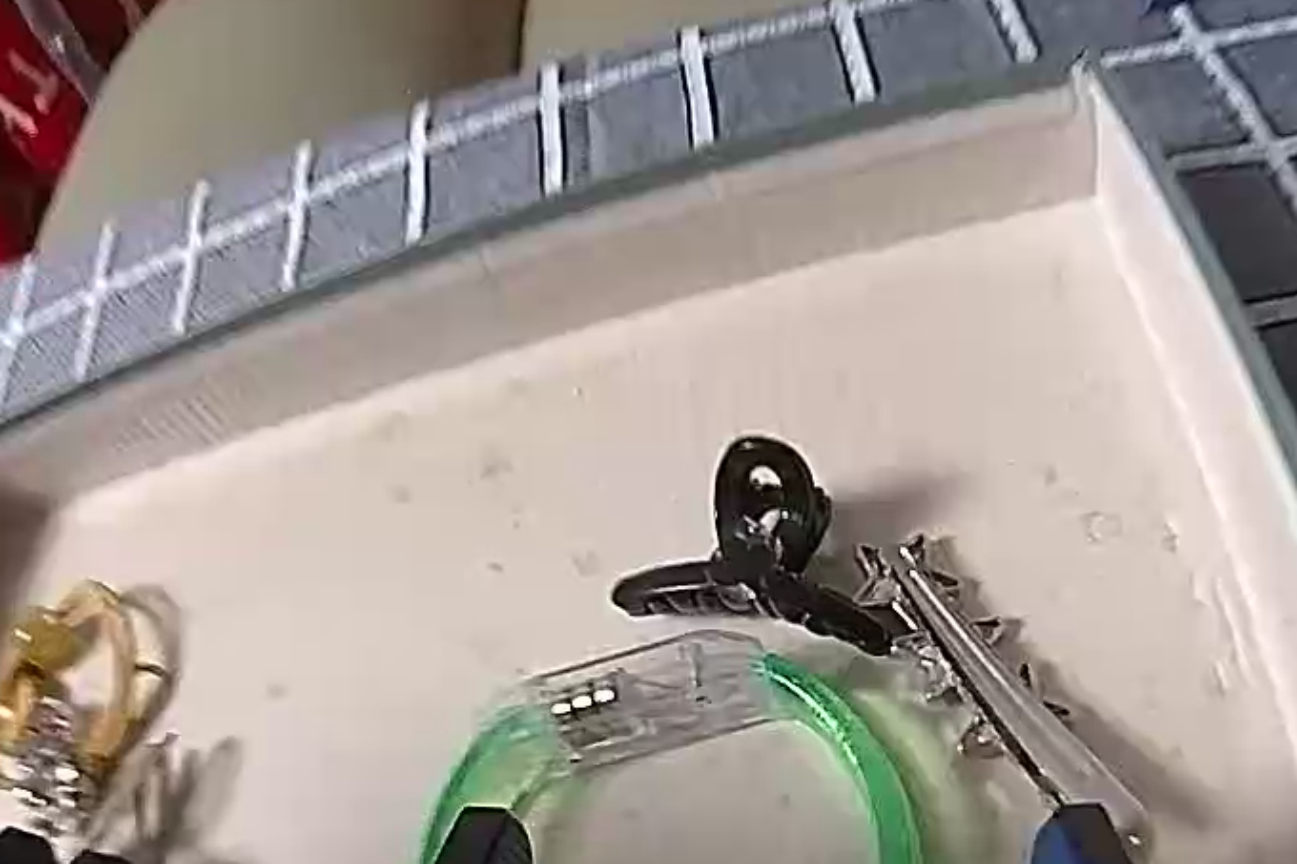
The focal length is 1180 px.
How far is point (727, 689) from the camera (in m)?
0.18
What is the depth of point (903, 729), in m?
0.17
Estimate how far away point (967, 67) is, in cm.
25.5
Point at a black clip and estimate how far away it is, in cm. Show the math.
Position in the image: (769, 508)
Edges: (752, 615), (781, 440)
Apparent size = √((781 − 752)² + (615 − 440)²) = 177 px
True size ≈ 2.7 cm
Depth = focal length × true size ÷ apparent size = 1180 × 2.7 ÷ 177 = 18.0 cm
